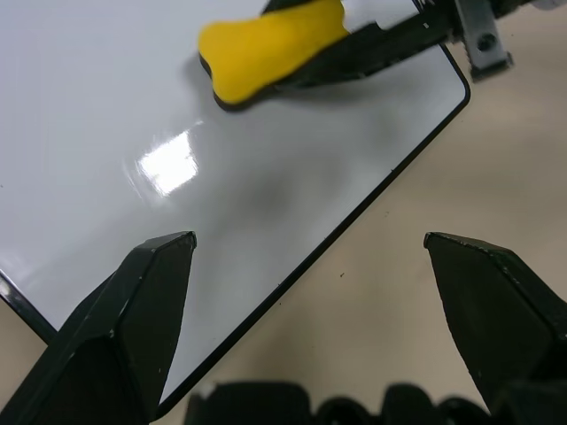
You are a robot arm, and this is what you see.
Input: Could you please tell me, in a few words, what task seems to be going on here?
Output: Apparently wiping a whiteboard.
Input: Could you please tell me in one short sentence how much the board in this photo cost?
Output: I'm afraid I can't tell the board's price from a photo.
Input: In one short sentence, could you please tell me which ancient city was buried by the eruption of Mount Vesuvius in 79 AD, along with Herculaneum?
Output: The city was Pompeii.
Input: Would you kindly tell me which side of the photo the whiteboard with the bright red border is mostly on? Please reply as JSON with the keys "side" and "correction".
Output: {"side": "left", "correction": "The whiteboard's border is black, not bright red."}
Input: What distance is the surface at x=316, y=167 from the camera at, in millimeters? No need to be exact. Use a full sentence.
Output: The estimated depth of the surface at x=316, y=167 from the camera is 182 mm.
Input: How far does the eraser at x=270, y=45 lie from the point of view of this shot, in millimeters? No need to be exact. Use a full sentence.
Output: Seen from the camera, the eraser at x=270, y=45 lies at a depth of 153 mm.
